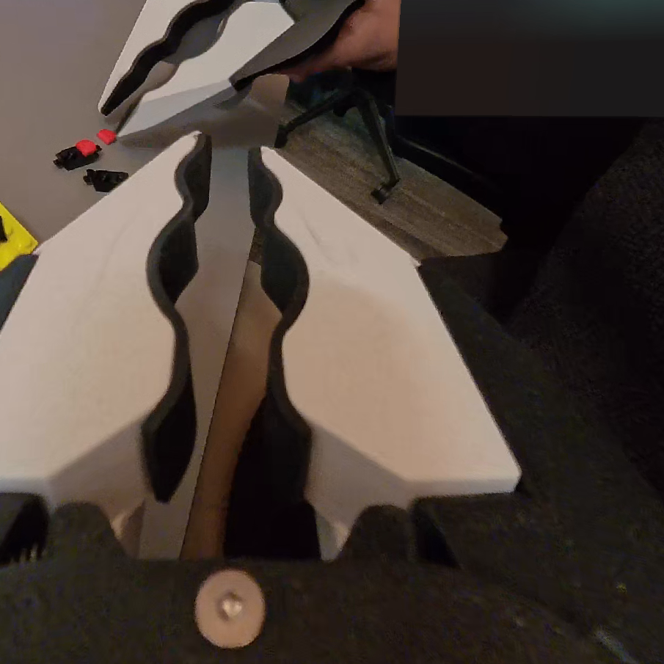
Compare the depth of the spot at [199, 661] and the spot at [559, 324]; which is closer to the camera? spot at [199, 661]
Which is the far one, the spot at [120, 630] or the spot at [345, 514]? spot at [345, 514]
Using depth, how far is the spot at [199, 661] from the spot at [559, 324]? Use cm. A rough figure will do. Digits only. 24
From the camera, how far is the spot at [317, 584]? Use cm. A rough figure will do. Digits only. 6
